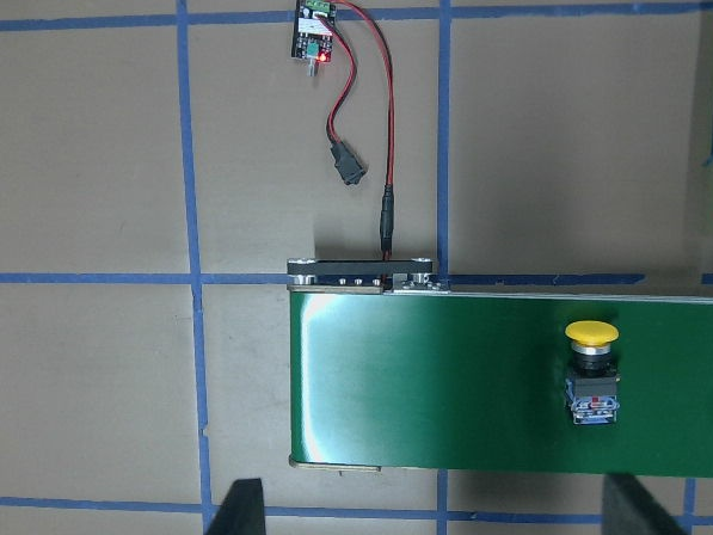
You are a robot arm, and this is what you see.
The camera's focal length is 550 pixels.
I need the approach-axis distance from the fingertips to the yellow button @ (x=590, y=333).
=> 27.8 centimetres
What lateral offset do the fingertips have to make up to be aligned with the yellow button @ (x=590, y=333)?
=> Right by 14.7 centimetres
